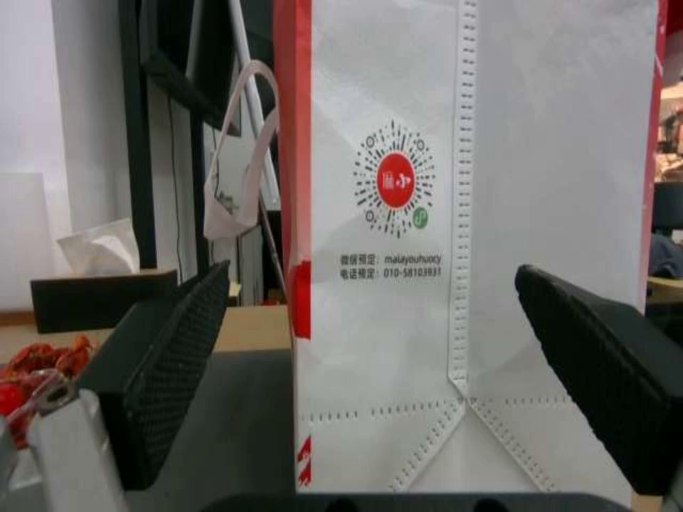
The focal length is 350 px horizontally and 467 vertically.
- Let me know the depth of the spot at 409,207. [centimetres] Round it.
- 17cm
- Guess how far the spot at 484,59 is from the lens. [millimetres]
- 167mm
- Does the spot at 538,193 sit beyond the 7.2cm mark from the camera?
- Yes
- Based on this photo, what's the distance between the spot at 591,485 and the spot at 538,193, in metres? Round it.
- 0.12m
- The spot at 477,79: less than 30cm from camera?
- Yes
